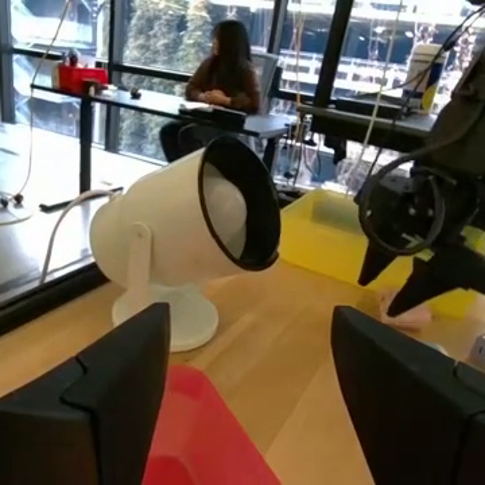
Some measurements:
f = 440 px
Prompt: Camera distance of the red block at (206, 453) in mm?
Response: About 275 mm.

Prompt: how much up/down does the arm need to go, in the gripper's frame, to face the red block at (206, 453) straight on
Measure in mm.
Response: 162 mm down.

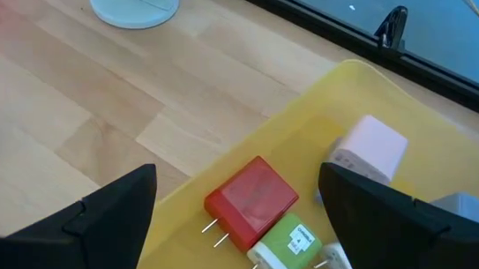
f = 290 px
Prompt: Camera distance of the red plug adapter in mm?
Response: About 203 mm.

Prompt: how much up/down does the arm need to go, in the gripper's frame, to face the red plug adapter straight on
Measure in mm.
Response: 66 mm down.

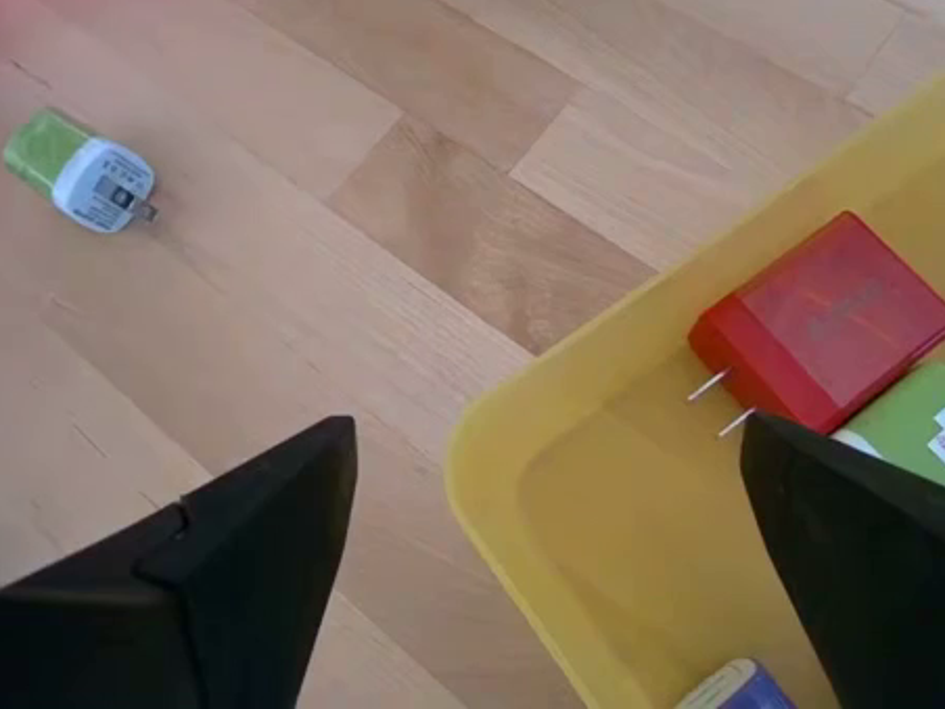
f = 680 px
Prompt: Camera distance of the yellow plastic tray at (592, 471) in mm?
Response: About 206 mm.

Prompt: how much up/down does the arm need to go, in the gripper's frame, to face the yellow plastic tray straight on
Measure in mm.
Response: 56 mm down.

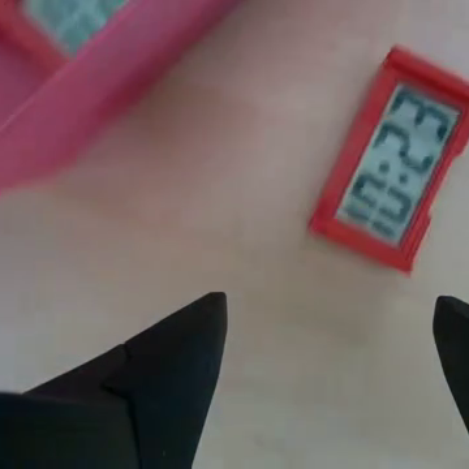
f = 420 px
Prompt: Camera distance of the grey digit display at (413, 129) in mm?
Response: About 139 mm.

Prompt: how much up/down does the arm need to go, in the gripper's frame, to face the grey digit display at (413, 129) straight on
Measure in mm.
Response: 42 mm up.

